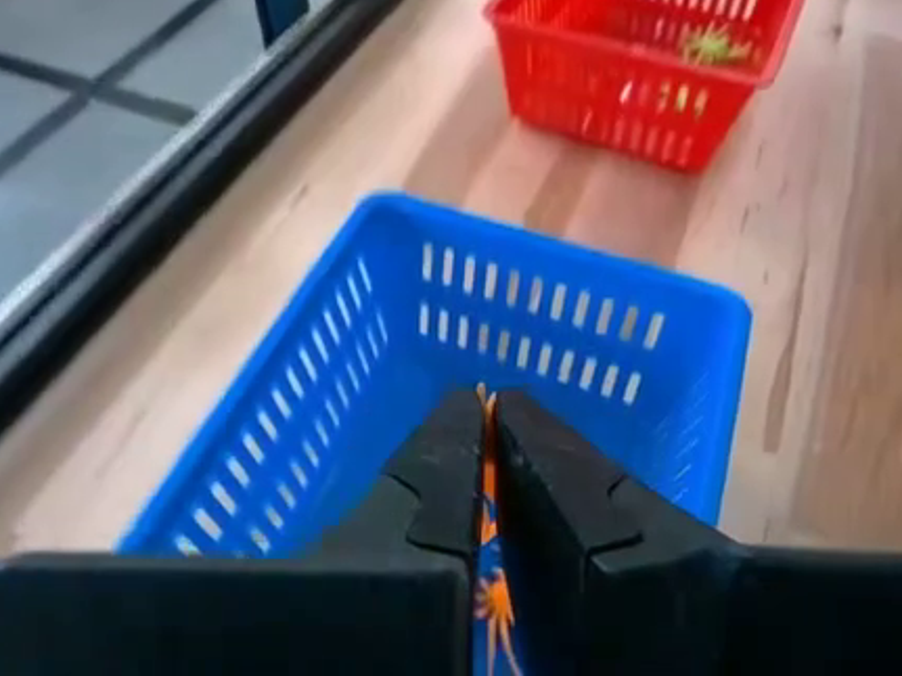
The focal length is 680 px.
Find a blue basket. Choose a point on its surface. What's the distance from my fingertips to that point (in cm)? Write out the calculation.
Where the fingertips would meet: at (489, 423), depth ≈ 11.0 cm
Blue basket: at (448, 300), depth ≈ 21.9 cm
Ahead = object depth − fingertip depth = 21.9 − 11.0 = 10.9 cm
Right of the fingertips ≈ -0.3 cm
Down from the fingertips ≈ -2.0 cm
Distance = √(ahead² + right² + down²) = √(10.9² + (-0.3)² + (-2.0)²) = 11.1 cm
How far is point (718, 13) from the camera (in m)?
0.35
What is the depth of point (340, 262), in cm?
19.6
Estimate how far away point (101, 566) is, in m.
0.03
